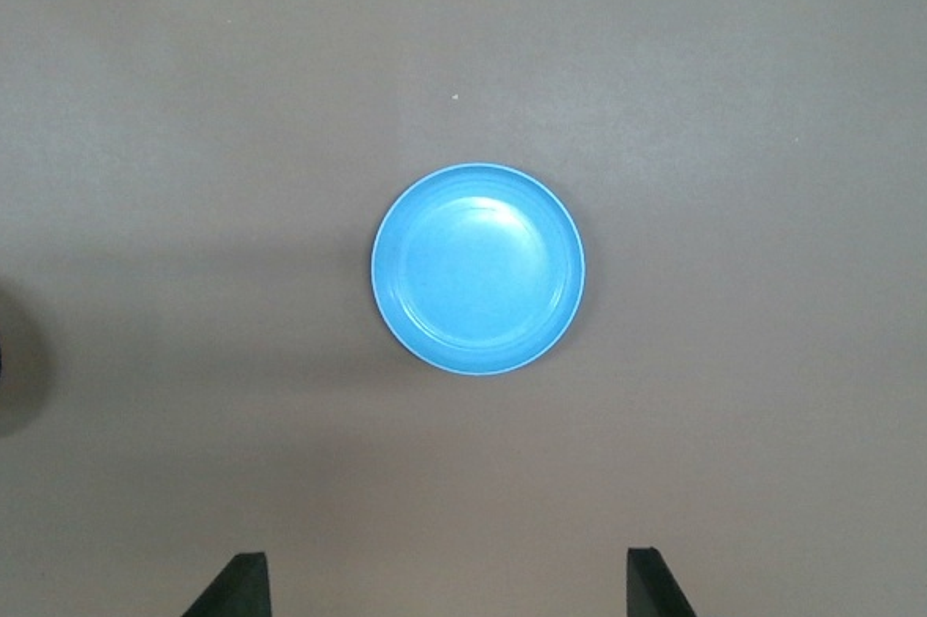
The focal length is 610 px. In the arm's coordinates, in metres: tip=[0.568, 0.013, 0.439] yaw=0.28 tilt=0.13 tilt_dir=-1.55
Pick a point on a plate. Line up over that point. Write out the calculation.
Plate: at (479, 268)
Spot straight below the gripper: (487, 294)
Offset right in the picture ~ -0.007 m
Offset up in the picture ~ 0.025 m
Picture right, in the arm's axes = (cos(yaw), sin(yaw)) = (cos(0.28), sin(0.28)) = (0.961, 0.276)
Picture up, in the arm's axes = (-sin(yaw), cos(yaw)) = (-0.276, 0.961)
Move = offset right * picture right + offset up * picture up = -0.007 * (0.961, 0.276) + 0.025 * (-0.276, 0.961) = (-0.014, 0.022) m
Goal = tip + move = (0.568, 0.013) + (-0.014, 0.022) = (0.554, 0.035) m
Length of the move = sqrt((-0.014)**2 + 0.022**2) = 0.026 m
Already lined up (within 0.02 m)? 0.026 >= 0.02, so no
